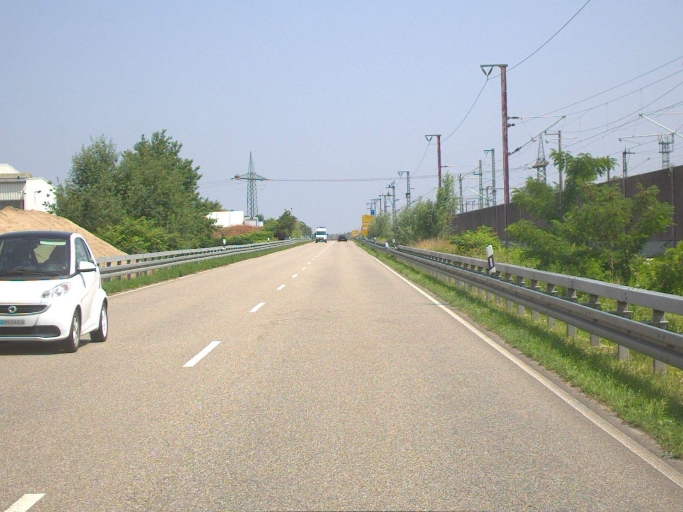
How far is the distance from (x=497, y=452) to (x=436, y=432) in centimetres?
93

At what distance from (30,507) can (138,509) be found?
61cm

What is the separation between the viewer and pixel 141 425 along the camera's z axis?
11463 mm

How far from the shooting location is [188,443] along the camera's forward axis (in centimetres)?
1044

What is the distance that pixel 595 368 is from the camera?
50.3ft

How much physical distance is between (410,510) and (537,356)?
401 inches

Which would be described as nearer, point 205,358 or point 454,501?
point 454,501

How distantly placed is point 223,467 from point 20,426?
2661 millimetres

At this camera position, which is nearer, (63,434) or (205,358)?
(63,434)

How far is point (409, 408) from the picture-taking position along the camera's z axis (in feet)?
41.5

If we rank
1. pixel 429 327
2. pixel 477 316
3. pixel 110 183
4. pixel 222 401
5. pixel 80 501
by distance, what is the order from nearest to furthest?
pixel 80 501, pixel 222 401, pixel 429 327, pixel 477 316, pixel 110 183

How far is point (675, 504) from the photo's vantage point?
828 cm

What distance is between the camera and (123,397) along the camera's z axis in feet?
44.4

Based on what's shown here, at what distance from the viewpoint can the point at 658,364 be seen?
16001 millimetres

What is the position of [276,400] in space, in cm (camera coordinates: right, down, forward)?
(-59, 129, 1317)

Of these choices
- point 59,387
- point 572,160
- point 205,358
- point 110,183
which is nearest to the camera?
point 59,387

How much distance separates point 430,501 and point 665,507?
1314 mm

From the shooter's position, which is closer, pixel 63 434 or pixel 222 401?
pixel 63 434

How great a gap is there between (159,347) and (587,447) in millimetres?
9537

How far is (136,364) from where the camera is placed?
16.7 meters

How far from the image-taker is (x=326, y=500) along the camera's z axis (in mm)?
8369

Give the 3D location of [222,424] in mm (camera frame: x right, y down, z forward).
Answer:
(-935, 1319, 11516)

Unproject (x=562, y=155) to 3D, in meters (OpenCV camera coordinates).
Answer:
(6.45, -2.91, 42.55)
